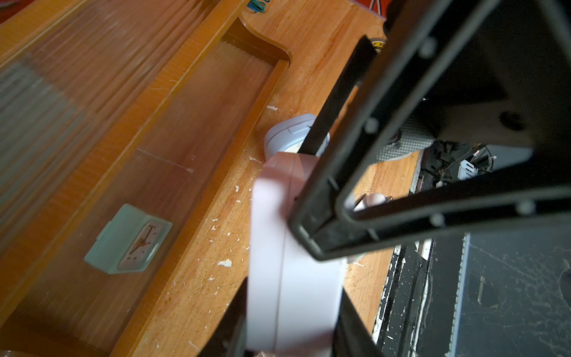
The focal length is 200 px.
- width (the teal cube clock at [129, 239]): 6.4 centimeters
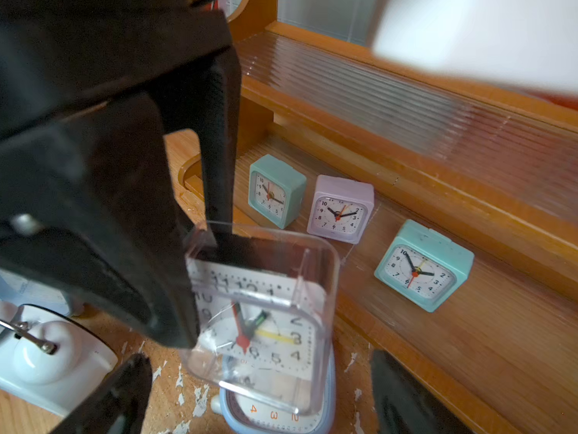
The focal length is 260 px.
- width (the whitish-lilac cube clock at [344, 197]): 5.9 centimeters
